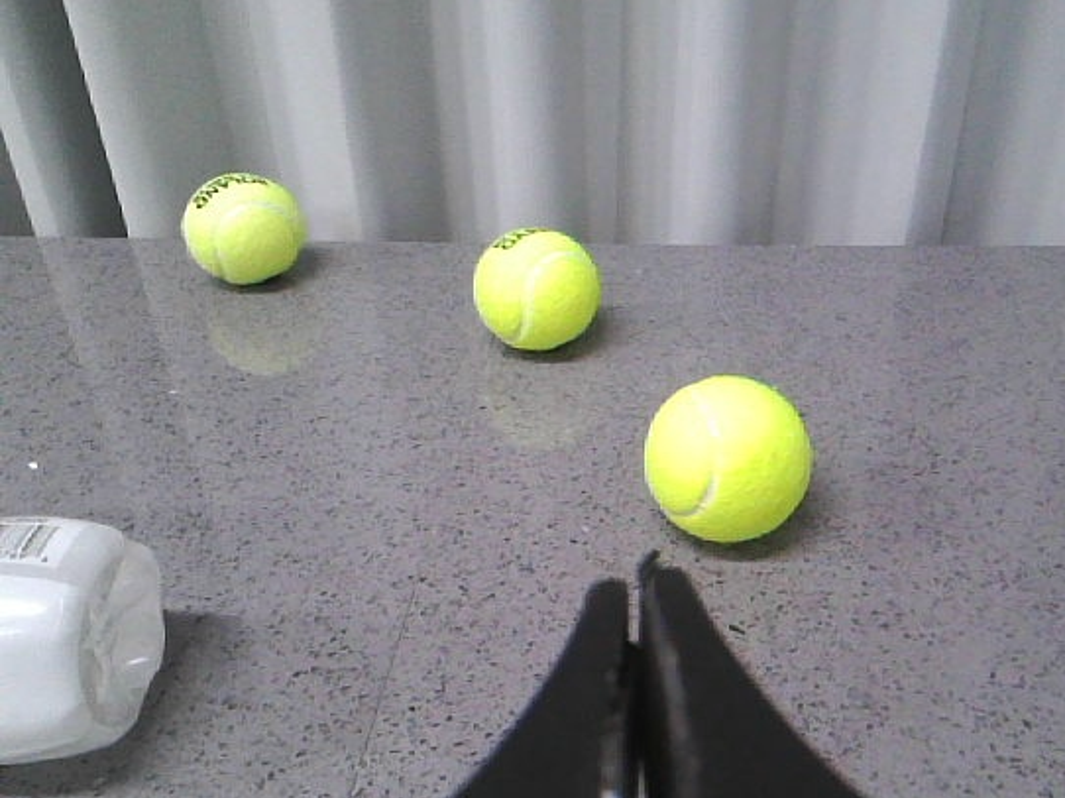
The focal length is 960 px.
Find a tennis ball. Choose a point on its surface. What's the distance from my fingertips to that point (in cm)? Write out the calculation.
Where the fingertips would meet: pixel (641, 645), depth ≈ 11.7 cm
Tennis ball: pixel (728, 443), depth ≈ 36.4 cm
Ahead = object depth - fingertip depth = 36.4 - 11.7 = 24.7 cm
Right of the fingertips ≈ 3.4 cm
Down from the fingertips ≈ -1.0 cm
Straight-line distance = sqrt(ahead^2 + right^2 + down^2) = sqrt(24.7^2 + 3.4^2 + (-1.0)^2) = 25.0 cm
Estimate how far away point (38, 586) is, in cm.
28.2
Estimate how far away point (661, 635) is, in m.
0.097
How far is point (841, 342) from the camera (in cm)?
55.4
